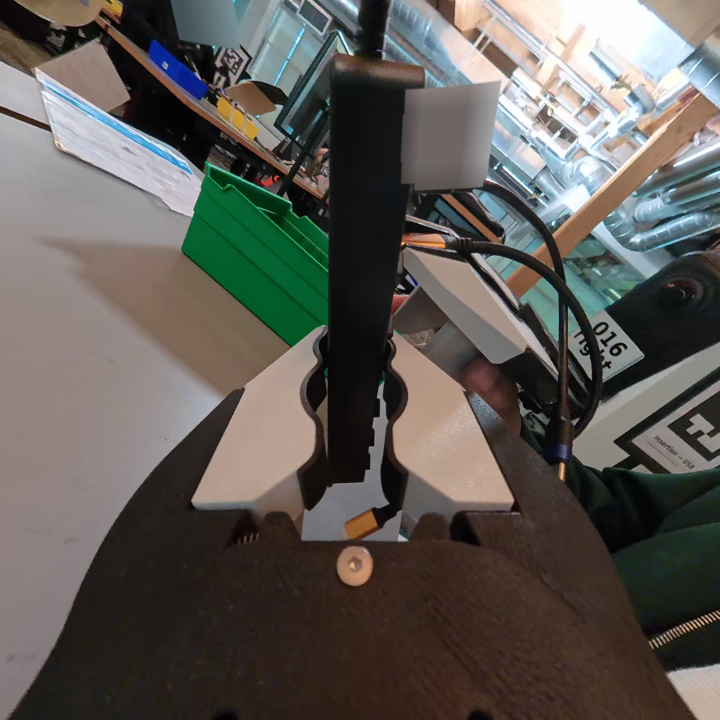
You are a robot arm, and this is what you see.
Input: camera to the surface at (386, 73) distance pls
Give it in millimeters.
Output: 62mm.
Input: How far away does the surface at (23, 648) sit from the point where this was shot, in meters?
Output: 0.099m.
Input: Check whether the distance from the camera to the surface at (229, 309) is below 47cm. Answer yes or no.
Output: Yes.
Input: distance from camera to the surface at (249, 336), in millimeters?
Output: 322mm.
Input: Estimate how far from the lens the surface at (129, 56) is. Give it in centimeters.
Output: 183.2cm.
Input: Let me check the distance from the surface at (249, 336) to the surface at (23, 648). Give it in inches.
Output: 10.0in.
